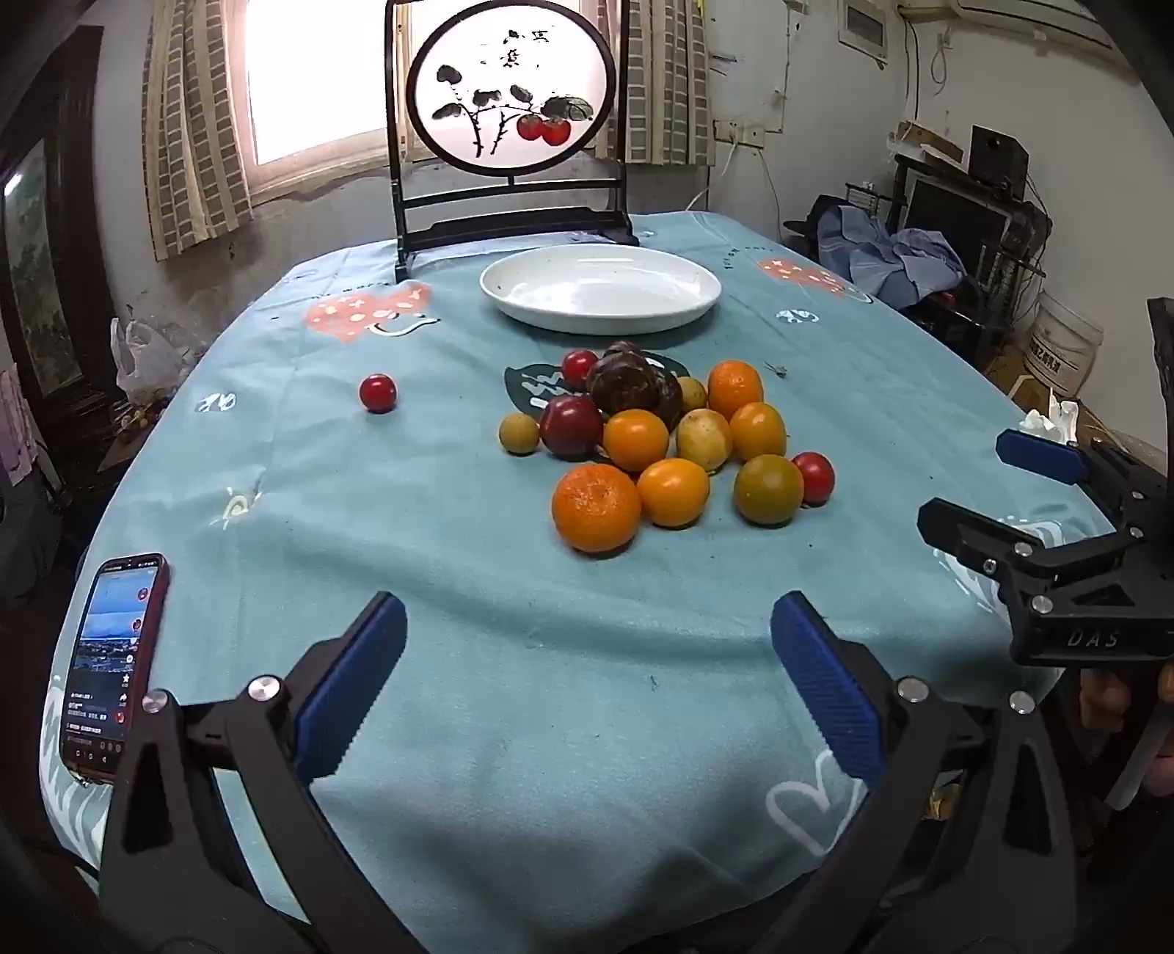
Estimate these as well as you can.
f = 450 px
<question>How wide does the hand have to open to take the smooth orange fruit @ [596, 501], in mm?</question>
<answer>It measures about 43 mm.</answer>
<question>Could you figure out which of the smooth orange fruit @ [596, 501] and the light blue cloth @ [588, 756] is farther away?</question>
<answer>The smooth orange fruit is the farther one.</answer>
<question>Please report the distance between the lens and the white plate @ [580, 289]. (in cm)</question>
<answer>The camera is 48.8 cm from the white plate @ [580, 289].</answer>
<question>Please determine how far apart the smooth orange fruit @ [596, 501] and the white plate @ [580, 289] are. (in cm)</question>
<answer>Roughly 35.1 cm.</answer>
